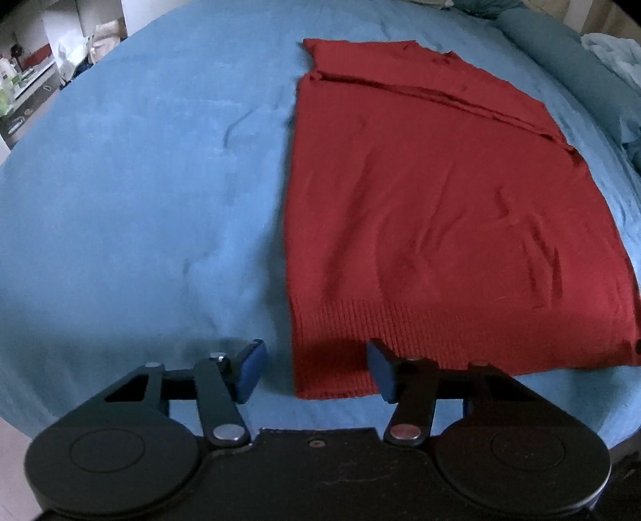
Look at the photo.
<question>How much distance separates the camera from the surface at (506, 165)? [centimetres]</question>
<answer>27.0 centimetres</answer>
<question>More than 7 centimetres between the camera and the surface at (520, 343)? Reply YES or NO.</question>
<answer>YES</answer>
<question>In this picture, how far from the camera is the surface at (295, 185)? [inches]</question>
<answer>8.5 inches</answer>
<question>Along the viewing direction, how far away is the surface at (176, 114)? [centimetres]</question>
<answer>25.5 centimetres</answer>
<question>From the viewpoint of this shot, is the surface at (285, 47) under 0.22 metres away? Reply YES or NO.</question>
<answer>NO</answer>
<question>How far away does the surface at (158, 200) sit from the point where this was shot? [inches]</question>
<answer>8.0 inches</answer>
